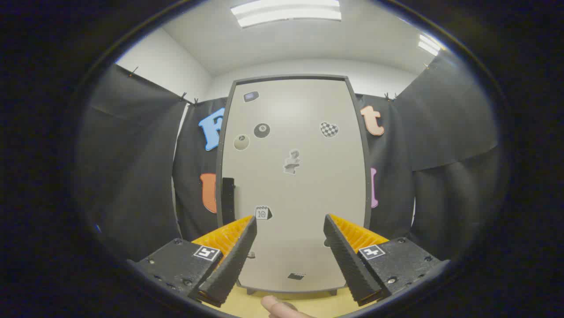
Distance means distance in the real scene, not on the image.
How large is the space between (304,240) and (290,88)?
27.5cm

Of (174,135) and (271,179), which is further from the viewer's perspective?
(174,135)

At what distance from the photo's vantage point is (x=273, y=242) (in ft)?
0.583

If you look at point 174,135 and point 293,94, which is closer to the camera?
point 293,94

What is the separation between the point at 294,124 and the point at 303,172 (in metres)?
0.079

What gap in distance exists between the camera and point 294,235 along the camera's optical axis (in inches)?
7.00

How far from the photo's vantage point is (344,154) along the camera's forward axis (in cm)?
19.0

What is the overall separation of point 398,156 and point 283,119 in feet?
3.216

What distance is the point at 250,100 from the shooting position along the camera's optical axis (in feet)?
0.692

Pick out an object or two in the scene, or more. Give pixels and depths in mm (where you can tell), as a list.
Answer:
- dark handle [228,194]: 188 mm
- tall pale grey shoe cabinet [304,185]: 188 mm
- yellowish floor [308,302]

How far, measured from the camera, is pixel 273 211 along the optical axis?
7.29 inches

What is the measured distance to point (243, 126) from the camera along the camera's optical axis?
0.205 m

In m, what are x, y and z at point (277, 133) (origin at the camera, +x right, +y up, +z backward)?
(-0.012, 0.044, -0.200)

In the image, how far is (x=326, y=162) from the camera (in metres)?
0.190

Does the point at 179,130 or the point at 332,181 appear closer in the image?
the point at 332,181

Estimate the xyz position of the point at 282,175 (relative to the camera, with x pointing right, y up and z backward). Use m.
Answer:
(-0.005, -0.023, -0.192)

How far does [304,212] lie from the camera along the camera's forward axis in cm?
18.2

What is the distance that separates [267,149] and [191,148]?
1.163 meters
